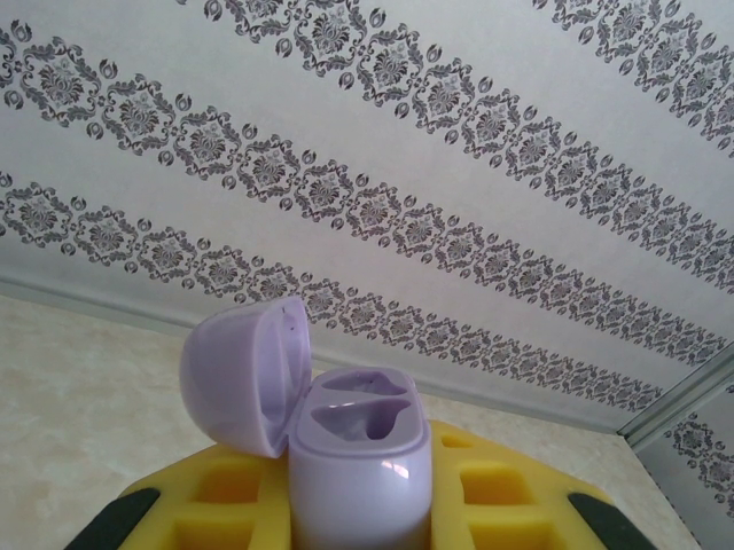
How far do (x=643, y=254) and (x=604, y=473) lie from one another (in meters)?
0.351

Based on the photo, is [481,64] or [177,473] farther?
[481,64]

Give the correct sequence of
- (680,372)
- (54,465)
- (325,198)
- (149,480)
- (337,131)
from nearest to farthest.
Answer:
1. (149,480)
2. (54,465)
3. (337,131)
4. (325,198)
5. (680,372)

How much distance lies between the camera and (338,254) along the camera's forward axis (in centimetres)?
51.2

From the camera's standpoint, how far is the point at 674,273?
2.051ft

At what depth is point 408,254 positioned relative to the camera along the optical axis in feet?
1.736

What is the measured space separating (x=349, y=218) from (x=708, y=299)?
577mm

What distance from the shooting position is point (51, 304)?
44.9cm

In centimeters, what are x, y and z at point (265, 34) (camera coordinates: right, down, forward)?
(-7.7, -20.1, 36.8)

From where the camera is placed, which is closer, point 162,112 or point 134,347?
point 162,112

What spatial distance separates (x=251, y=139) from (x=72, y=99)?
14.8 centimetres

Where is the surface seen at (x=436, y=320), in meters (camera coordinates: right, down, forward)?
(0.102, 0.055, 0.601)

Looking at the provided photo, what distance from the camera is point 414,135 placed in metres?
0.442

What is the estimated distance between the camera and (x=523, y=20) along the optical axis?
0.394 meters

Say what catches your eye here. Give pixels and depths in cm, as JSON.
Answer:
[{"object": "lid", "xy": [244, 372], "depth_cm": 6.4}, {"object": "purple case", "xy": [361, 458], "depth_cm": 5.8}, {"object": "patterned wall", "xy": [459, 171], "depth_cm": 47.4}]

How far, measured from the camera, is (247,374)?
6.3 cm

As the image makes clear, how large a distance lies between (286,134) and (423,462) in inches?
15.76

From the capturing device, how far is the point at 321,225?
485mm
